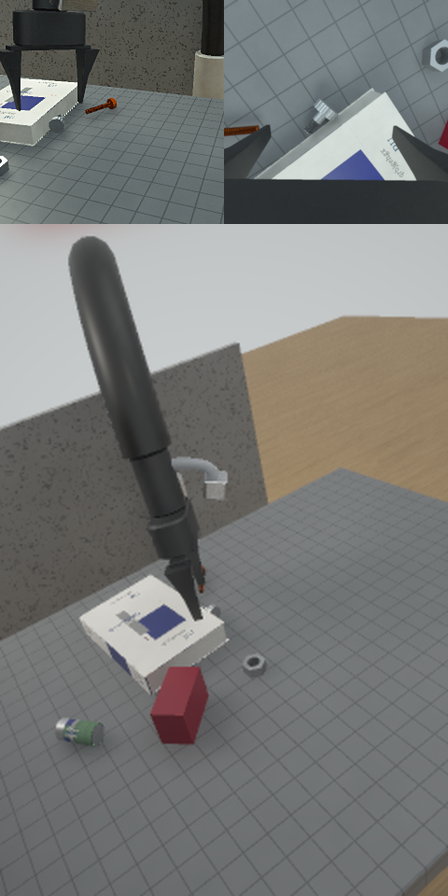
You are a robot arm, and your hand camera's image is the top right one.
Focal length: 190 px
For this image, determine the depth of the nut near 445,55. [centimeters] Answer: Looks like 18.8 centimeters.
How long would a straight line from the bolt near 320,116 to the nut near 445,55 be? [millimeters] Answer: Straight line: 137 millimeters.
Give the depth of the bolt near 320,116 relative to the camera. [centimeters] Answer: Roughly 17.0 centimeters.
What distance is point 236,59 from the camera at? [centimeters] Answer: I'd estimate 16.3 centimeters.
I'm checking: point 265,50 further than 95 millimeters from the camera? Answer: Yes
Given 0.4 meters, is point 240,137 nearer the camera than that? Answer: Yes
